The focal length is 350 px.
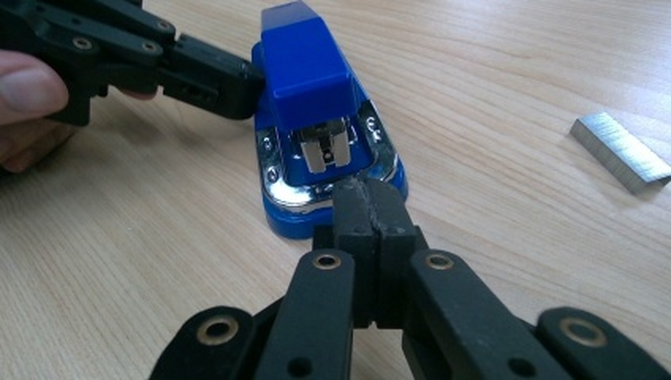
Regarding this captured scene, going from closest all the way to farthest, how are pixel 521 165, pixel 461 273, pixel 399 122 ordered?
pixel 461 273
pixel 521 165
pixel 399 122

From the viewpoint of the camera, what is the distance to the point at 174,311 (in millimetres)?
124

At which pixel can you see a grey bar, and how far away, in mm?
(622,151), 129 mm

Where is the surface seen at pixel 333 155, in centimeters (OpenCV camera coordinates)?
(0.0, -0.9, 9.7)

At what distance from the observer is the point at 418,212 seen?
13.4 cm

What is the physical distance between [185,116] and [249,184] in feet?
0.226

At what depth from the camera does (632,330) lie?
0.101m

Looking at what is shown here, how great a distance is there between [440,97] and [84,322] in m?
0.179

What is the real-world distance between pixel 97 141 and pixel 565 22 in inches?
10.67

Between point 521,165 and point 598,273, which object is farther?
point 521,165

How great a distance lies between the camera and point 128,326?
0.123 m

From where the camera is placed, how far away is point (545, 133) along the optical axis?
0.487 ft

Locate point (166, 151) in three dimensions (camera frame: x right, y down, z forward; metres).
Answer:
(-0.086, -0.020, 0.176)

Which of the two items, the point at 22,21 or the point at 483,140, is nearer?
the point at 22,21

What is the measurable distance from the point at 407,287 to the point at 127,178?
0.153 m

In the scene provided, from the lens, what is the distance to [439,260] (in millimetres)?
71

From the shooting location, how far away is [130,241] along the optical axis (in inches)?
5.71

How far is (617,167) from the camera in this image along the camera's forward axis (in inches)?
5.08
